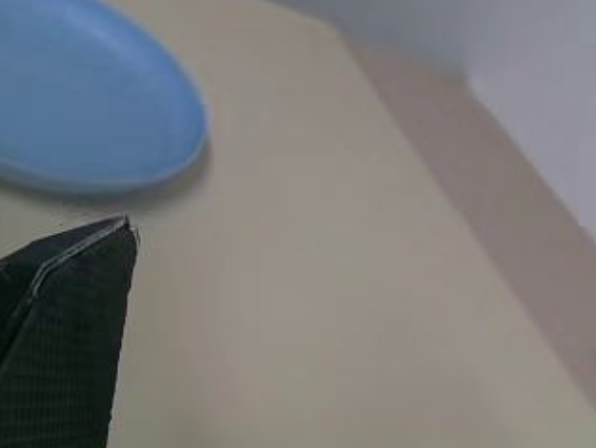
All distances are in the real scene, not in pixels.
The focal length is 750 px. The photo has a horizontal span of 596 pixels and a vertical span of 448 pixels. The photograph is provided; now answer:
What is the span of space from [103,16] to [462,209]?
0.305 meters

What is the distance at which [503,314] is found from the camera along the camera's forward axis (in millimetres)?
498

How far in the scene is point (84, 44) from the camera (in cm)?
47.3

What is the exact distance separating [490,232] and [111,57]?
12.32 inches

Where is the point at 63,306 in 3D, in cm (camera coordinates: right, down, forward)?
(-2.4, 0.8, 7.7)

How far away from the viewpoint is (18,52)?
1.410 ft

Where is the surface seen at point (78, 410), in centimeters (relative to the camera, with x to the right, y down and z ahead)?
(-2.3, 2.0, 8.1)

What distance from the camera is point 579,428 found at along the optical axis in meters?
0.442

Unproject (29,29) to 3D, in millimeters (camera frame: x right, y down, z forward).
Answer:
(-162, -118, 455)

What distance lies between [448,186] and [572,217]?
0.588 feet

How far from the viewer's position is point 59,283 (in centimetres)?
7.6

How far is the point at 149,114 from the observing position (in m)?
0.453

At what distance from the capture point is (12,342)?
0.067 metres

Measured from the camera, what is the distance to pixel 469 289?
1.636 ft

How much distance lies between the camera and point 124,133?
0.425m
